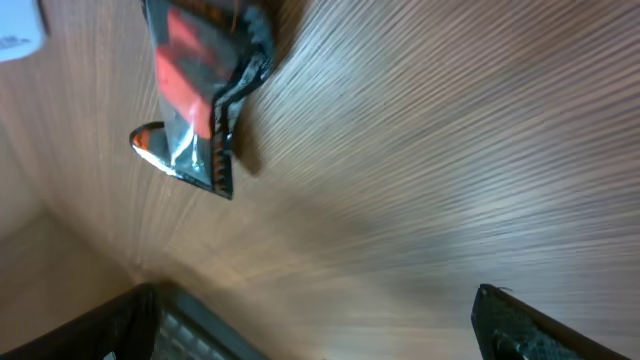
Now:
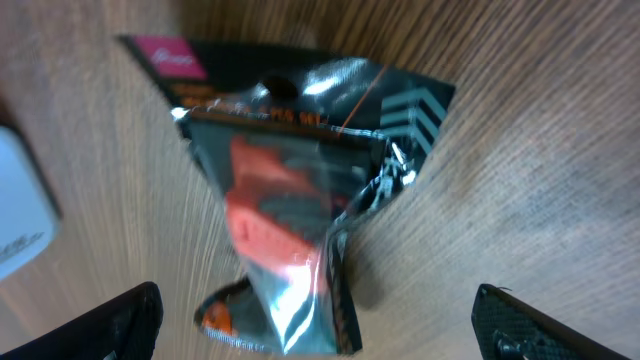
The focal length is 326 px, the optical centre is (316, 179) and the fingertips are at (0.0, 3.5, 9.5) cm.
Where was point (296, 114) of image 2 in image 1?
[207, 6]
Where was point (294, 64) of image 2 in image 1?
out of view
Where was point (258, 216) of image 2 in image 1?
[174, 68]
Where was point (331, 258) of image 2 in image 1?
[219, 116]
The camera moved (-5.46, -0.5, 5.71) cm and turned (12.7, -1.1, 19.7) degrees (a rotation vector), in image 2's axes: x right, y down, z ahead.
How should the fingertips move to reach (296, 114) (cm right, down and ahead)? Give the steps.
In image 1: (207, 6)
Lens distortion: small
Without the rotation = (207, 6) rotated by (-12.7, 1.1, -19.7) degrees = (185, 130)
Shift in x = 185 - 296 = -111 px
Pixels from centre = 185 - 316 = -131 px
Depth = (focal length · move right - pixels from centre · move ahead) / shift = (326 · (-5.46) - (-131) · 5.71) / (-111) = (-1779.96 - (-748.01)) / (-111) = -1031.95 / (-111) = 9.3 cm
Right of the camera = (x - centre x) · depth / focal length = (296 - 316) · 9.3 / 326 = -0.6 cm
Down from the camera = (y - centre y) · depth / focal length = (114 - 179) · 9.3 / 326 = -1.9 cm
Offset = (right, down, depth) - fingertips = (-0.6, -1.9, 9.3) - (0.0, 3.5, 9.5) = (-0.6, -5.4, -0.2) cm
Would the fingertips close on that exact spot? no
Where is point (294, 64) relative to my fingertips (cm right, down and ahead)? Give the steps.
In image 1: out of view, so can't triangulate
Depth ≈ 7.7 cm
Right of the camera = (x - centre x) · depth / focal length = (294 - 316) · 7.7 / 326 = -0.5 cm
Down from the camera = (y - centre y) · depth / focal length = (64 - 179) · 7.7 / 326 = -2.7 cm
Offset = (right, down, depth) - fingertips = (-0.5, -2.7, 7.7) - (0.0, 3.5, 9.5) = (-0.5, -6.2, -1.8) cm
Would the fingertips close on that exact spot? no
